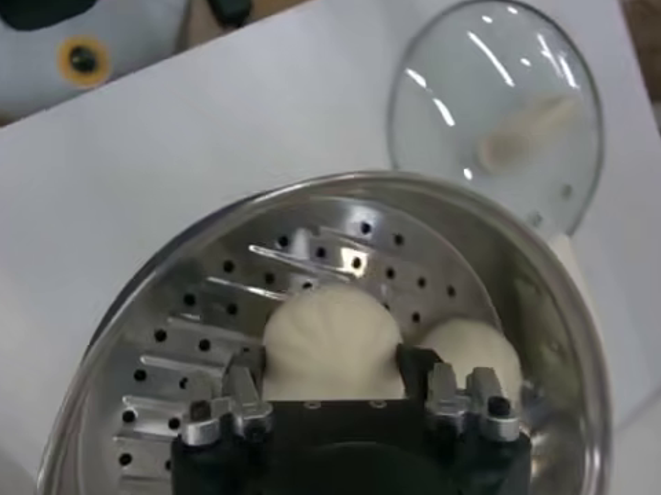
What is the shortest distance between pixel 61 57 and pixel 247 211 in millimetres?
827

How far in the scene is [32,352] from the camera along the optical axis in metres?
0.35

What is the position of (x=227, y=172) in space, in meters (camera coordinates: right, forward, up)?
(-0.092, 0.402, 0.067)

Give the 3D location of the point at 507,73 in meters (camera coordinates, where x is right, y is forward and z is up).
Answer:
(0.196, 0.511, 0.193)

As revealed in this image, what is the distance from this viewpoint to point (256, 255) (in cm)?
26.1

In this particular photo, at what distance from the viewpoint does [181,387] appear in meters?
0.25

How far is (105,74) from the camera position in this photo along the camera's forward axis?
0.82m

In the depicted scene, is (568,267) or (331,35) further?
(568,267)

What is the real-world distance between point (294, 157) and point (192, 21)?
76.0 cm

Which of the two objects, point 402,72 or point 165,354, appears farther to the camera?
point 402,72

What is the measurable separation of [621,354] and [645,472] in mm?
136

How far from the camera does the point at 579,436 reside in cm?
27.7

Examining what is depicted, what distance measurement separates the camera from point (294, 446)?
0.14 meters

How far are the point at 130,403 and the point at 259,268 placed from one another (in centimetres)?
10.0

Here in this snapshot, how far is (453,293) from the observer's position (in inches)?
12.43

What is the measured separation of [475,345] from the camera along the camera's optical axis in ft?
0.93

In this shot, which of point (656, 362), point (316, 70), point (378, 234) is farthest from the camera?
point (656, 362)

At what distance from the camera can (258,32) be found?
41.1cm

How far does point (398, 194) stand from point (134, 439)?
19.4 centimetres

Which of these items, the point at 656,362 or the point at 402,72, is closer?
the point at 402,72

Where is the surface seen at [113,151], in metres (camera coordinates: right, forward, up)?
(-0.179, 0.368, 0.079)

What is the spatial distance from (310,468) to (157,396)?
0.14 metres

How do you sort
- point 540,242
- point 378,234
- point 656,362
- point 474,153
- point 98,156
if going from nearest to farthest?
point 540,242
point 378,234
point 98,156
point 474,153
point 656,362
